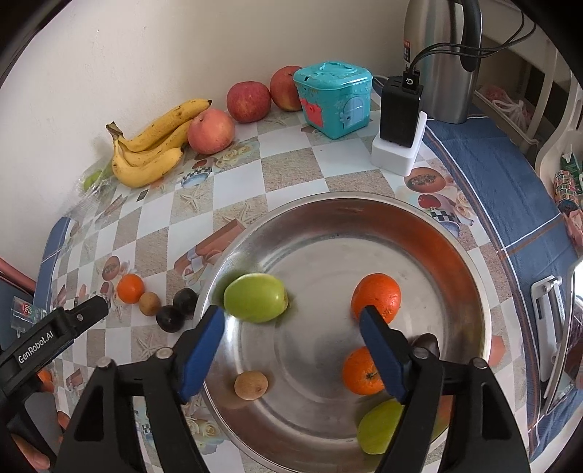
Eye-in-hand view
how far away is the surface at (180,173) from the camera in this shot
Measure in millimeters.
Around 299 millimeters.
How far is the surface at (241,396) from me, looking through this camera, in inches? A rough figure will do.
Around 6 inches.
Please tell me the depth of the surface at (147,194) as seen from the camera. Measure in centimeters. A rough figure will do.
Around 30 centimeters.
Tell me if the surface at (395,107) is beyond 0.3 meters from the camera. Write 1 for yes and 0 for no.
0
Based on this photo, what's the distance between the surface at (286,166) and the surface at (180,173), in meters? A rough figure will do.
Around 0.17 meters.
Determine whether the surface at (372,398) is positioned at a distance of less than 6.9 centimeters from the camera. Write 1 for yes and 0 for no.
0
